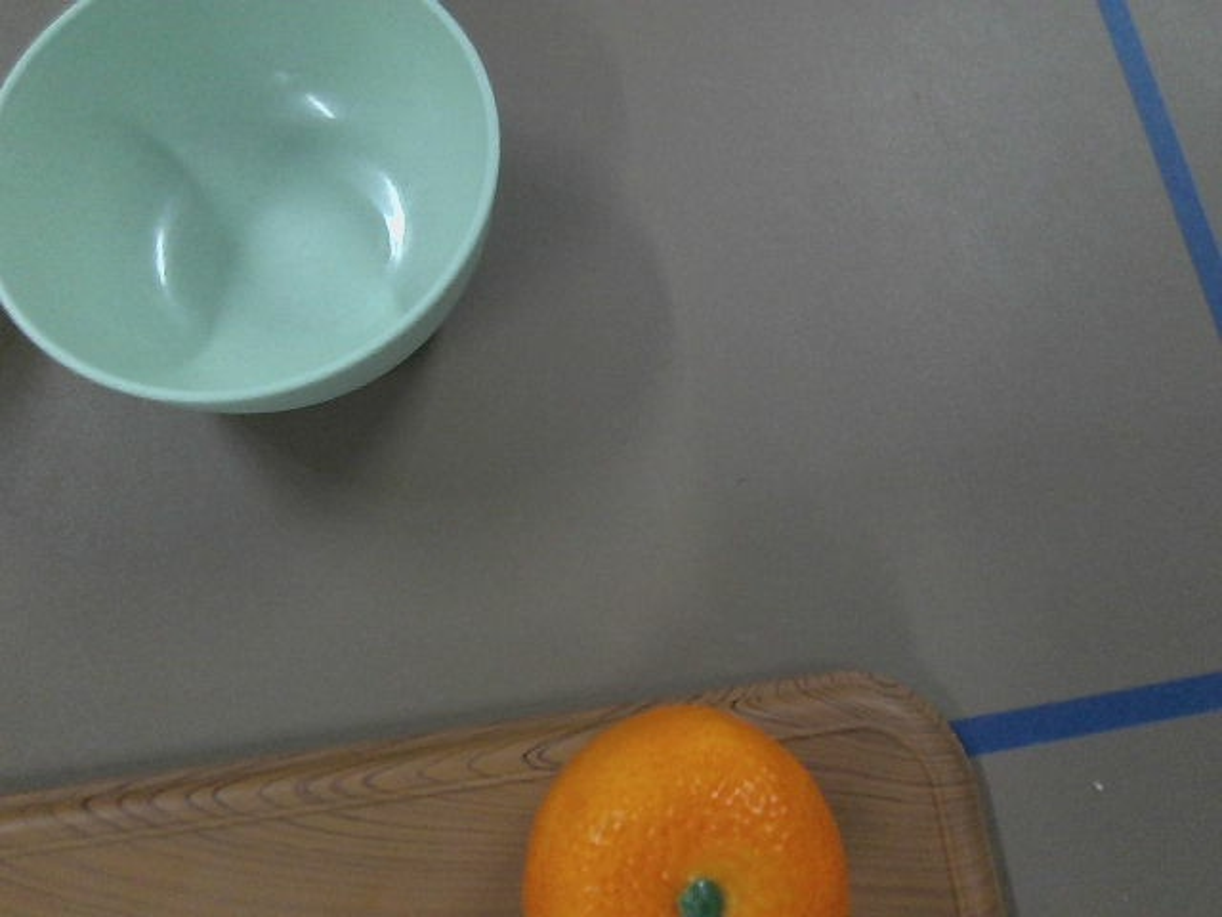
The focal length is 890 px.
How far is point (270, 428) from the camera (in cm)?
26.7
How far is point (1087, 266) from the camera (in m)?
0.285
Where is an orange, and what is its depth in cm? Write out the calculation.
Position in the image: (684, 812)
Opposite edges: (539, 810), (829, 810)
Span in pixels = 829 - 539 = 290 px
Real span ≈ 6.3 cm
Depth = focal length · real span / span in pixels = 890 · 6.3 / 290 = 19.3 cm
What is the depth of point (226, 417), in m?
0.267
